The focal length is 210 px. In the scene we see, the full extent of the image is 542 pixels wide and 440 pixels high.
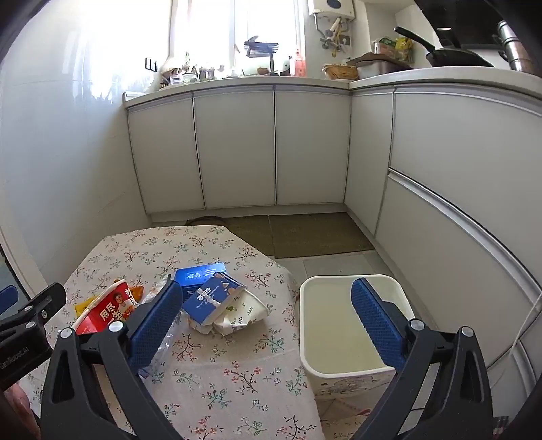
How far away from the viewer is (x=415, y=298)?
54.1 centimetres

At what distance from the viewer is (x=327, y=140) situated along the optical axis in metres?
0.989

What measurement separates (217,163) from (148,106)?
1.669ft

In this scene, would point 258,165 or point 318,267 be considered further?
point 258,165

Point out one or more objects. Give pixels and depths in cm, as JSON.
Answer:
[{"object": "cluttered counter", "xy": [271, 81], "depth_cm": 81.8}, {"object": "crumpled paper cup", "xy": [237, 313], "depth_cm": 31.5}, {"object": "white bin", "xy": [339, 325], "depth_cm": 44.9}]

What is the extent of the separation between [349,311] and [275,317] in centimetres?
22.4

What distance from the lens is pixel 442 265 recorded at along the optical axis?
41.7 cm

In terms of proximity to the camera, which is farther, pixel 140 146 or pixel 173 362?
pixel 140 146

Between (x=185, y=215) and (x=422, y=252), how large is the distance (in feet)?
3.868

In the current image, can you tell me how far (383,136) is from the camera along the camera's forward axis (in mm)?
676

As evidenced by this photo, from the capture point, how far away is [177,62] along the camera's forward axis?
116.8cm

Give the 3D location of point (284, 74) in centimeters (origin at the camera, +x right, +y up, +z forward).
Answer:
(12.4, 105.8, 120.6)

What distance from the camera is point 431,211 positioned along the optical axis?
0.470 meters

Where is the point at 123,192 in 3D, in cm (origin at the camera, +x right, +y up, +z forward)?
(-74.1, 16.4, 88.7)

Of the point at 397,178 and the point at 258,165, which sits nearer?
the point at 397,178

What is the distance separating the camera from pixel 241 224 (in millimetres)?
1145

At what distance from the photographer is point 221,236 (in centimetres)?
57.0

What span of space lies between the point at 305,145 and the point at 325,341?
88.9 cm
